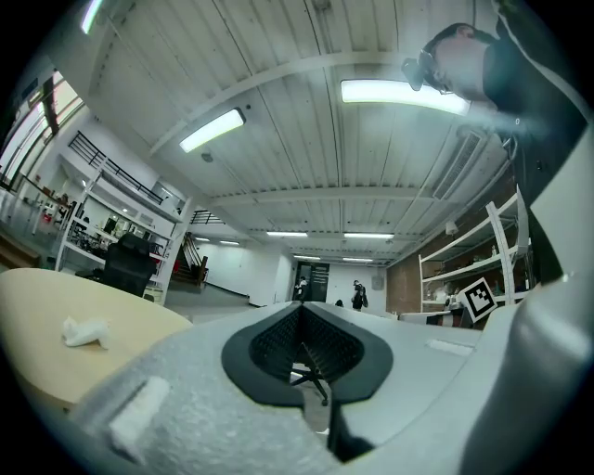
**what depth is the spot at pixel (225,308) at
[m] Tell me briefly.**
Approximately 3.83 metres.

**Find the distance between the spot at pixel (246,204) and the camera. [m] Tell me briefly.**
Depth: 3.55 metres.

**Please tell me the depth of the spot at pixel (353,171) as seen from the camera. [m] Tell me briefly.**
Roughly 2.07 metres from the viewpoint.

